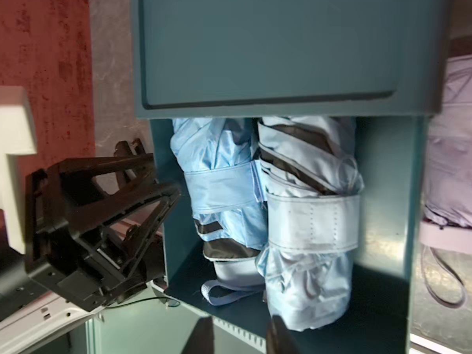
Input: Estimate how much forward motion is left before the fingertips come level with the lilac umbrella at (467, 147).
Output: 16.6 cm
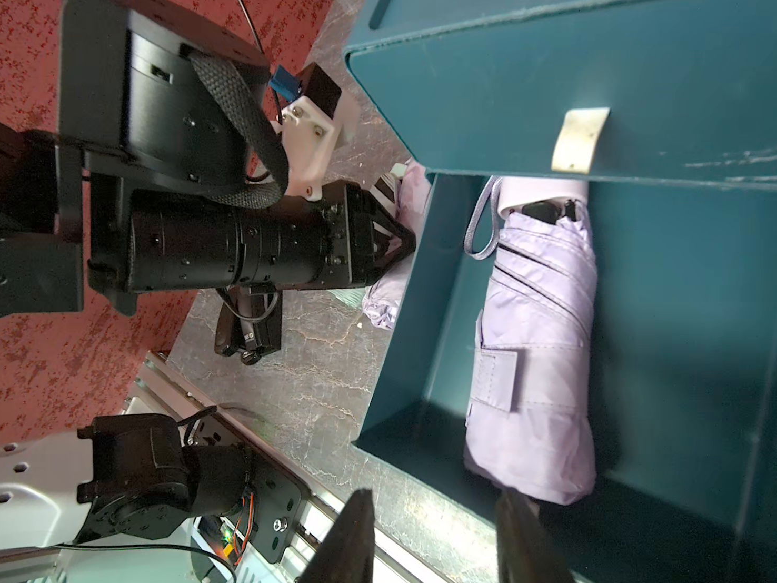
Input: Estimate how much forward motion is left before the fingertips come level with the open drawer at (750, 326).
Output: 9.2 cm
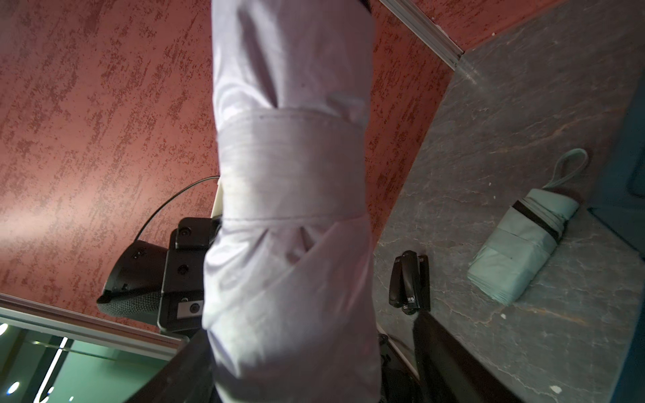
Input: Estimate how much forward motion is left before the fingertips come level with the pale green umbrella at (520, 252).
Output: 18.1 cm
